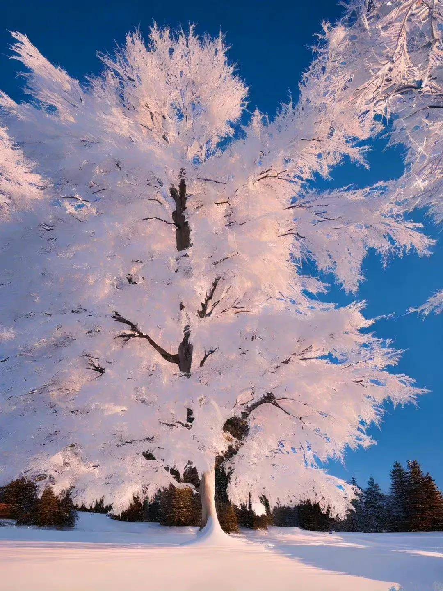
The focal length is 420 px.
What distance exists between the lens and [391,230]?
8586mm

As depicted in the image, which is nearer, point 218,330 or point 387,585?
point 387,585

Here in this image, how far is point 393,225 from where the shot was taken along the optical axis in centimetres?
852

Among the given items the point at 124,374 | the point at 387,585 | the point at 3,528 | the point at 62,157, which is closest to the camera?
the point at 387,585

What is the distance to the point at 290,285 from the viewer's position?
931 cm

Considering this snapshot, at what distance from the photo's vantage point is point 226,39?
30.6 ft

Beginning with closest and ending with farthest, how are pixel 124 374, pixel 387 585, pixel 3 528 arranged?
pixel 387 585 < pixel 124 374 < pixel 3 528

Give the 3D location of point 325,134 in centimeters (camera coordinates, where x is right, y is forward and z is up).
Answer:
(201, 812, 311)

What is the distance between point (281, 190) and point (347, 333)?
11.2ft

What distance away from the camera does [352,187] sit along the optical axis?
8.86 metres

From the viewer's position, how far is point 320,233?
29.9 feet

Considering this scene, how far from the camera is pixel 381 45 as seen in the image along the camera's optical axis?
6.22 metres

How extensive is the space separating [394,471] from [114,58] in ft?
94.1

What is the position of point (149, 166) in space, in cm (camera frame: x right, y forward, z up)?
(-125, 728, 223)

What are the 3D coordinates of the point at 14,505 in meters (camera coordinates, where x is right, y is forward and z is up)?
(-9.77, 19.86, -9.91)

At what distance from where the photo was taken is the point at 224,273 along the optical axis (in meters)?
7.88

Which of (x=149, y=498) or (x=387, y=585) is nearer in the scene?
(x=387, y=585)

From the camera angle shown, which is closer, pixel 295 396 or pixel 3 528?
pixel 295 396

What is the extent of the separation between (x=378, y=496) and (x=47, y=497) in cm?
2534

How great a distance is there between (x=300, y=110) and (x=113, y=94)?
4.21 metres

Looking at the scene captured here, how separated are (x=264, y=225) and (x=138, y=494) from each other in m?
5.80

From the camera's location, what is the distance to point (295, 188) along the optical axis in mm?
9219

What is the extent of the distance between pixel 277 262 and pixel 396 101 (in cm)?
358
